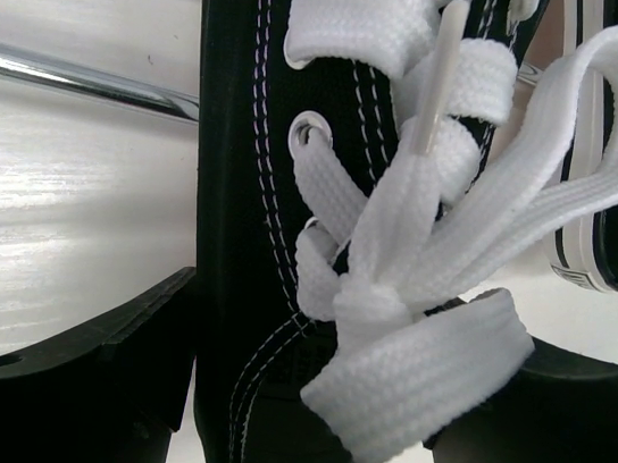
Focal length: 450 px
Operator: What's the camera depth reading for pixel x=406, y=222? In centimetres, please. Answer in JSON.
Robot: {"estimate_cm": 6.7}
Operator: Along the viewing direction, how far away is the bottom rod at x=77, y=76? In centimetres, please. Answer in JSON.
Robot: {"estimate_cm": 16.2}
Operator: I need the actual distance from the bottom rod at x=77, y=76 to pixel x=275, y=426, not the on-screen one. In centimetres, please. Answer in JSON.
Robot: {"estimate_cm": 14.1}
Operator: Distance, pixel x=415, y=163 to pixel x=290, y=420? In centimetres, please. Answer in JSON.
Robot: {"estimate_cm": 6.4}
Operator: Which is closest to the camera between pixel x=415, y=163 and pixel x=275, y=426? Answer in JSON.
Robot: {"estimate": "pixel x=415, y=163"}
